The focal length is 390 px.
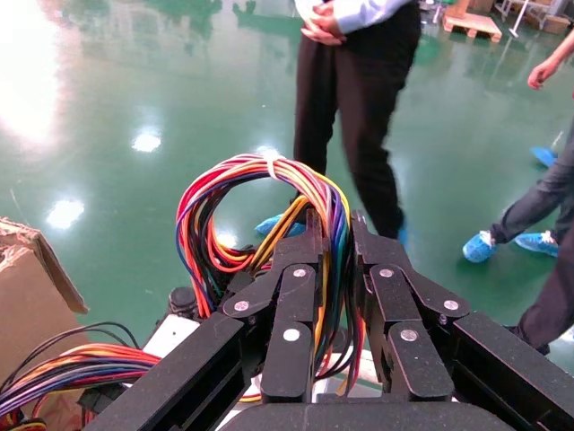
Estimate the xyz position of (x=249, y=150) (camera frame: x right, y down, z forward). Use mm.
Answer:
(-216, -383, 2332)

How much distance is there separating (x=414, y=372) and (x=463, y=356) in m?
0.02

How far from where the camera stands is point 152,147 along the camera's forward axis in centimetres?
222.7

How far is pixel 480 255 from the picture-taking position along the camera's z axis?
1.76m

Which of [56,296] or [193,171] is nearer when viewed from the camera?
[56,296]

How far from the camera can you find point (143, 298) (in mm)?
1468

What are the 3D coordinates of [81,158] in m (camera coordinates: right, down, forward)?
(-1.056, -0.293, 2.068)

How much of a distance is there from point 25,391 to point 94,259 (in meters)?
1.50

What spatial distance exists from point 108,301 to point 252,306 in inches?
59.52

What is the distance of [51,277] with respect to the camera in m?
0.35

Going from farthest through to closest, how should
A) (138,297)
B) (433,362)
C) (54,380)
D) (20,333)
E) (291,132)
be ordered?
(291,132), (138,297), (20,333), (54,380), (433,362)

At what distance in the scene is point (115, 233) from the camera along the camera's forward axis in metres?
1.70

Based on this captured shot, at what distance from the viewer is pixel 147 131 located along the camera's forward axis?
2.35 meters

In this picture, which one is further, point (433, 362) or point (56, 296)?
point (56, 296)

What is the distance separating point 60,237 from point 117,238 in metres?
0.22

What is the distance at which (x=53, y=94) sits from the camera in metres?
2.53

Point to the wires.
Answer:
(235, 192)

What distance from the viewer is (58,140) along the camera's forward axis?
216.0cm
